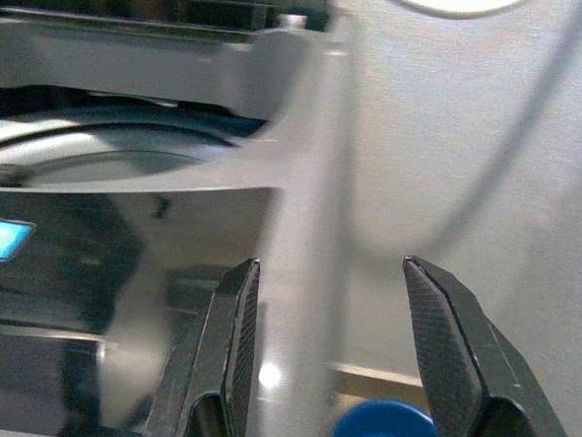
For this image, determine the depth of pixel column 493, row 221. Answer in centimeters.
The estimated depth of pixel column 493, row 221 from the camera is 63.9 centimeters.
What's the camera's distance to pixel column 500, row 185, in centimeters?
Pixel column 500, row 185 sits 60.4 centimeters from the camera.
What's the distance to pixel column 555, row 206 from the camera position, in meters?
In camera coordinates, pixel column 555, row 206 has a depth of 0.604 meters.
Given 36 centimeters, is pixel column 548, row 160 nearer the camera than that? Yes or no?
No
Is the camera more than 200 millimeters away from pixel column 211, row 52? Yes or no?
Yes
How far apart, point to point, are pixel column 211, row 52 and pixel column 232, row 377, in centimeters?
The real-world distance between pixel column 211, row 52 and pixel column 232, row 377 is approximately 37.6 centimeters.
